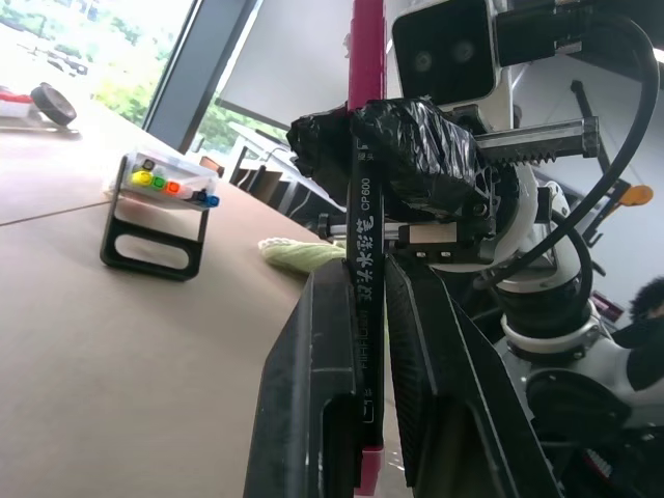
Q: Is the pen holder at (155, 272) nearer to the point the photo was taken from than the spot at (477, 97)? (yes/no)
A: No.
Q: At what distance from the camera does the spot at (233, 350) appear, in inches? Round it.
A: 12 inches.
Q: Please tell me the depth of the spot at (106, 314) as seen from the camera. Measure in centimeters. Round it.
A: 27 centimeters.
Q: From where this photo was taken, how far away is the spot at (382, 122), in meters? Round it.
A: 0.09 meters.
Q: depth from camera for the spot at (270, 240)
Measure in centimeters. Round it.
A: 47 centimeters.
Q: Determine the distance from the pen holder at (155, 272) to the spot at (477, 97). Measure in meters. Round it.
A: 0.27 meters.
